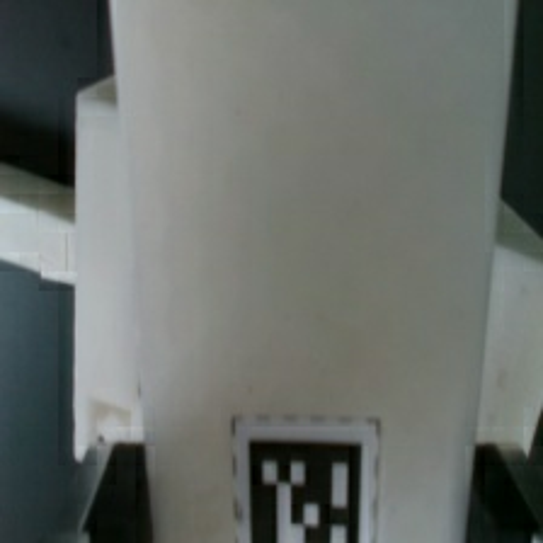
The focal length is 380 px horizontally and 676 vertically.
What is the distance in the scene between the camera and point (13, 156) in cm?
22.6

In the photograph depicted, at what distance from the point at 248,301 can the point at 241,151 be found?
0.048 ft

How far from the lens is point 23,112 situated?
221mm

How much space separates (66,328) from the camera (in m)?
0.246

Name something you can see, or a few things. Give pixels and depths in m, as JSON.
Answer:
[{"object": "panel", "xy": [292, 219], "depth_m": 0.063}]

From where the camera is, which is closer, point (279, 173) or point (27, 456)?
point (279, 173)

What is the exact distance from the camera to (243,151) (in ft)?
0.202

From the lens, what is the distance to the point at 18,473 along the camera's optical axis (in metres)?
0.270

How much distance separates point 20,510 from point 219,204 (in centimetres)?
29.4

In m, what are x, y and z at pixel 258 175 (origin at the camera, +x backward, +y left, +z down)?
(-0.062, 0.003, -0.008)

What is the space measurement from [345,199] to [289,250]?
0.034 feet

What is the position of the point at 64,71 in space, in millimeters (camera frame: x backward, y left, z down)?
(-215, 118, -62)

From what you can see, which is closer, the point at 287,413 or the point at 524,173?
the point at 287,413

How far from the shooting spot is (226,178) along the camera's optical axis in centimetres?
6.2

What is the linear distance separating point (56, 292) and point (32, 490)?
0.092m

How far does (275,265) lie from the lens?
6.5cm

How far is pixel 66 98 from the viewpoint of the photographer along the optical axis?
21.8cm

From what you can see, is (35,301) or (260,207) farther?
(35,301)
